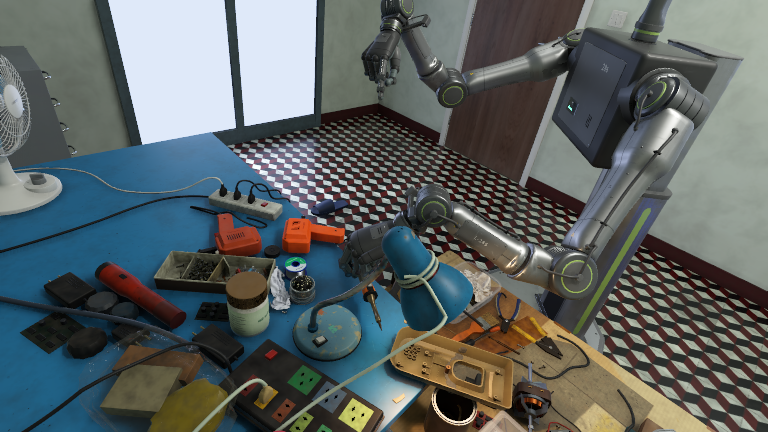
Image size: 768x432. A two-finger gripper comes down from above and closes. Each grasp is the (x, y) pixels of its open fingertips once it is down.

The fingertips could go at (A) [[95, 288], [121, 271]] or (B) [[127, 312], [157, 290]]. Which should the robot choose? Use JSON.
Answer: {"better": "B", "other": "off_balance"}

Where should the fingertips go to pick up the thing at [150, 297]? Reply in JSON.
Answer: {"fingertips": [[124, 309], [157, 291]]}

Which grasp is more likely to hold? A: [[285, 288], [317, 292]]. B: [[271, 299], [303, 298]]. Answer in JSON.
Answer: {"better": "A", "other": "finger_hits_object"}

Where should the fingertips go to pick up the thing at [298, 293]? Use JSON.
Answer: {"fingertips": [[287, 290], [317, 289]]}

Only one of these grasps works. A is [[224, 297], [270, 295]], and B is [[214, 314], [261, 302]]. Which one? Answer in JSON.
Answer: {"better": "A", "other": "finger_hits_object"}

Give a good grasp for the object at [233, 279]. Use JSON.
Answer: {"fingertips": [[223, 299], [270, 292]]}

